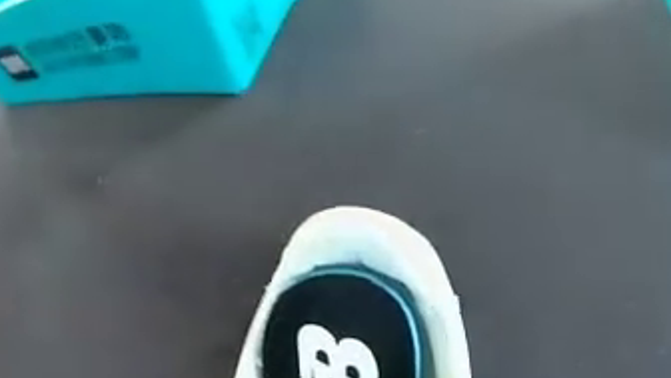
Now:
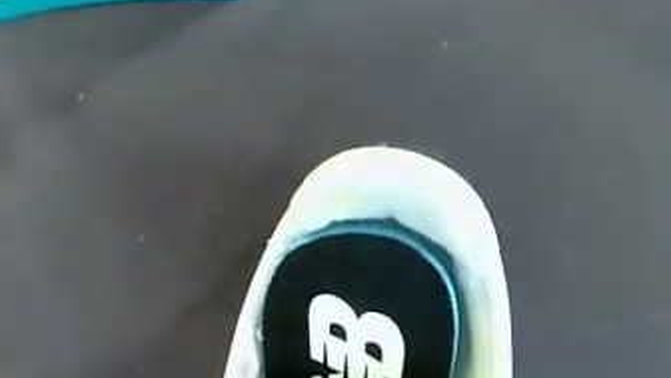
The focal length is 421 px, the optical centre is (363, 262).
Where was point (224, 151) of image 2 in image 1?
[231, 227]
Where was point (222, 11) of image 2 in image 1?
[228, 105]
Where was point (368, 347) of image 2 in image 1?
[348, 370]
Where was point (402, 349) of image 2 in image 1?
[376, 370]
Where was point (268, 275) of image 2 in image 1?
[266, 313]
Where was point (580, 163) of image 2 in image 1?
[543, 219]
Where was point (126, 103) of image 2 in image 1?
[145, 185]
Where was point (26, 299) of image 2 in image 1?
[49, 353]
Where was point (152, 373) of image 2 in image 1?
out of view
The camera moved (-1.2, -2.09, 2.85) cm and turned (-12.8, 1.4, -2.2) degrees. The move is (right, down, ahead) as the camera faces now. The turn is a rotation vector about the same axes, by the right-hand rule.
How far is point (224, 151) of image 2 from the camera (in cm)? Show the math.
Match in image 1: (231, 227)
Lens distortion: too large to triangulate
Depth by eye ≈ 22.1 cm
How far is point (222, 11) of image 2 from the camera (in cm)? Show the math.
Match in image 1: (228, 105)
Lens distortion: too large to triangulate
Depth by eye ≈ 23.5 cm
